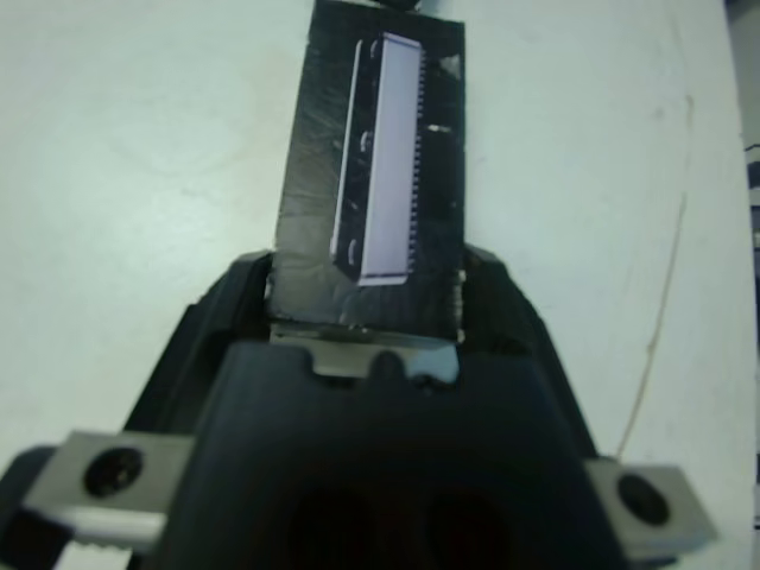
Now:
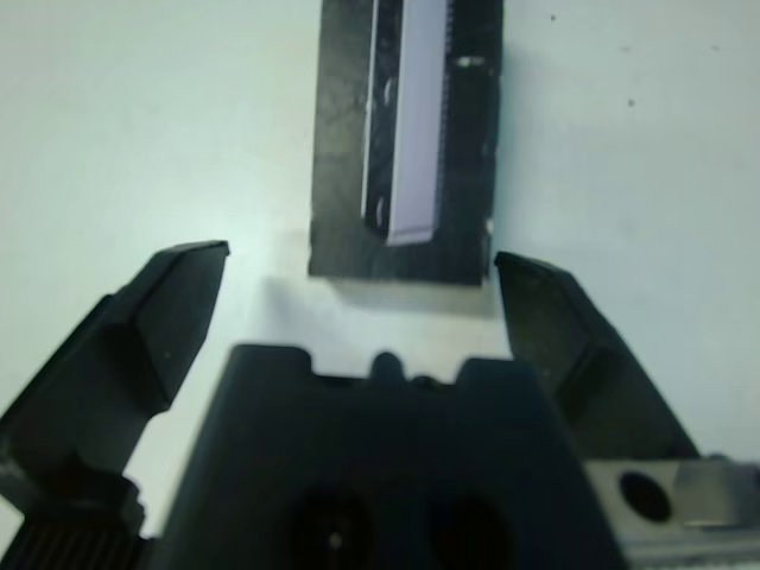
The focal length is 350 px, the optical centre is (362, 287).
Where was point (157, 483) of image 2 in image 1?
[100, 75]
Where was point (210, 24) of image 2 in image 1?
out of view
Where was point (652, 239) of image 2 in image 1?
[539, 49]
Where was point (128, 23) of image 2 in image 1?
out of view
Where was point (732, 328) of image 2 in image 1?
[577, 110]
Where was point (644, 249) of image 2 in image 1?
[533, 53]
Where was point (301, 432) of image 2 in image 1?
on the gripper
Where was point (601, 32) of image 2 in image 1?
out of view
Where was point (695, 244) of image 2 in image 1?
[564, 61]
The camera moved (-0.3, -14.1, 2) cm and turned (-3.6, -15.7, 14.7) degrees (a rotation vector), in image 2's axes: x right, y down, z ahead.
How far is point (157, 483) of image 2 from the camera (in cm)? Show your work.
Match in image 1: (100, 75)
Lens distortion: small
Corrected for the turn = (100, 75) rotated by (3.6, 15.7, -14.7) degrees = (181, 135)
Disparity in y = 135 - 483 = -348 px
Pixels from centre = 135 - 287 = -152 px
Depth = (focal length * move down - pixels from centre * move ahead) / disparity = (350 * (-14.1) - (-152) * 2) / (-348) = (-4935 - (-304)) / (-348) = -4631 / (-348) = 13.3 cm
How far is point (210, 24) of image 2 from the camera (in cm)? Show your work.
Match in image 1: out of view, so can't triangulate
Depth by eye: about 17.9 cm
